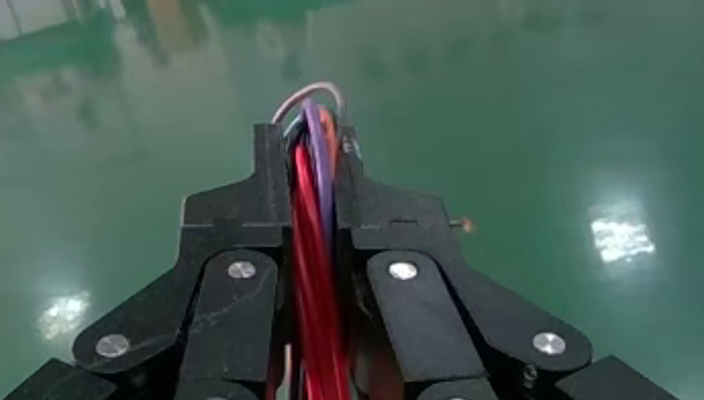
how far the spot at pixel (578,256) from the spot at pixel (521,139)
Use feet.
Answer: 2.1
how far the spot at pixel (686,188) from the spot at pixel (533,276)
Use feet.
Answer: 1.6
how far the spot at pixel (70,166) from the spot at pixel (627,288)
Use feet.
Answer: 7.0
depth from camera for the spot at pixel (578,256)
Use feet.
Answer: 7.0
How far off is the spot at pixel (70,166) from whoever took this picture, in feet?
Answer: 10.8
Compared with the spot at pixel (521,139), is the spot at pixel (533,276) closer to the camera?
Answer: yes
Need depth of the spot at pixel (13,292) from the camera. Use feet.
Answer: 8.3
